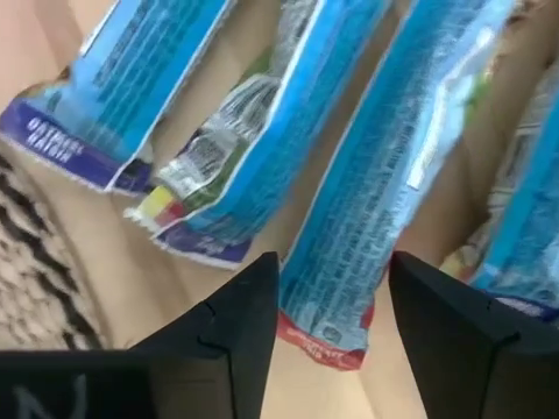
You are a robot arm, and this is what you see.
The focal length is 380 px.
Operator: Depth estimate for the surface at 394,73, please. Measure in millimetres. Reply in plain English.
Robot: The depth of the surface at 394,73 is 96 mm.
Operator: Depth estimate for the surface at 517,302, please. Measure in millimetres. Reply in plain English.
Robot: The depth of the surface at 517,302 is 100 mm.
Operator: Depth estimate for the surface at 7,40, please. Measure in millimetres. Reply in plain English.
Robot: The depth of the surface at 7,40 is 128 mm.
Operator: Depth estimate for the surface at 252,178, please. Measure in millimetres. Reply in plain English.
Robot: The depth of the surface at 252,178 is 98 mm.
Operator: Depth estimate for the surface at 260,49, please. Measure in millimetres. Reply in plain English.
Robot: The depth of the surface at 260,49 is 119 mm.
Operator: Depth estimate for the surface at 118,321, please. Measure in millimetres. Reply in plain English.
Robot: The depth of the surface at 118,321 is 131 mm.
